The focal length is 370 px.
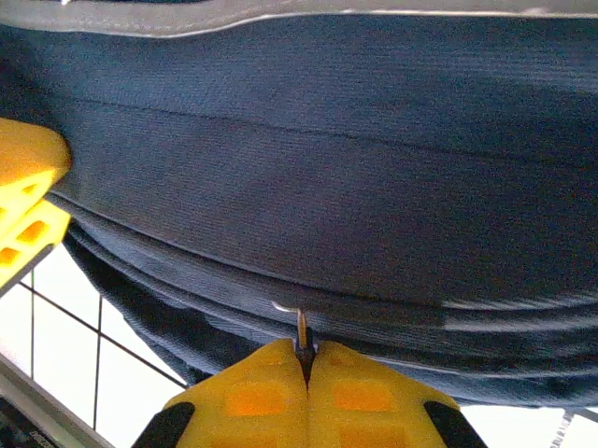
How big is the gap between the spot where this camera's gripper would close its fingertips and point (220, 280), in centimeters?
3.3

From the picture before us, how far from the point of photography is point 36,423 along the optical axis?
377mm

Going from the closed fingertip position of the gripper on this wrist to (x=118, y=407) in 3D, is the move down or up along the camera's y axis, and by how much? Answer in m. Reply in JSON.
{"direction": "down", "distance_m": 0.115}

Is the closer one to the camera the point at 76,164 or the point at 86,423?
the point at 76,164

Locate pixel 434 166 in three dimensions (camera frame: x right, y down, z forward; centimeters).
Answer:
(2.9, -1.3, 7.9)

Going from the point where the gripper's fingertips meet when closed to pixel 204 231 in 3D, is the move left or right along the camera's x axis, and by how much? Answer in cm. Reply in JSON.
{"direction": "left", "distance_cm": 2.8}

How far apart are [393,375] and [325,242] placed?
32 millimetres

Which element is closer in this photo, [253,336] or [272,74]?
[272,74]

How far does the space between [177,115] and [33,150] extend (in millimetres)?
49

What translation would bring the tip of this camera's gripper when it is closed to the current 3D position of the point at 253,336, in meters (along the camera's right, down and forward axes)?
(-0.017, 0.002, 0.031)

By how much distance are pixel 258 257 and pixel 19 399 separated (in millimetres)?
449

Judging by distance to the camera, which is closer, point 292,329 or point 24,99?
point 292,329

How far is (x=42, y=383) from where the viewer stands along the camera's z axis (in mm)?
363

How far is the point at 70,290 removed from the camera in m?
0.31

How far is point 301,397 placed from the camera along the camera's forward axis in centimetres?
6.6

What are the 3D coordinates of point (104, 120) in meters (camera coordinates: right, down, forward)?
(-0.062, -0.034, 0.116)

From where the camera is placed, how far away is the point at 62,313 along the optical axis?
12.82 inches

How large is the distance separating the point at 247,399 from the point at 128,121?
8.9 centimetres

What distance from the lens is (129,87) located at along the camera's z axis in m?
0.11

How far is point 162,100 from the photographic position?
106 millimetres

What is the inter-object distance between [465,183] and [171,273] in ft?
0.29

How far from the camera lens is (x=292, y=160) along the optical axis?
0.297 feet

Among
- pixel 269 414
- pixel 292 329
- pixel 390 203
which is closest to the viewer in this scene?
pixel 269 414

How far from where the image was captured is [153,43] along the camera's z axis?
4.07 inches

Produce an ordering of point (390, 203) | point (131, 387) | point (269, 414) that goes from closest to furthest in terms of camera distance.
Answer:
1. point (269, 414)
2. point (390, 203)
3. point (131, 387)

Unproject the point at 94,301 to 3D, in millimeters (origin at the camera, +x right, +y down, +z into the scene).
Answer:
(-166, 60, 299)

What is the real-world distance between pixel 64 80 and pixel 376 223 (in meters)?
0.11
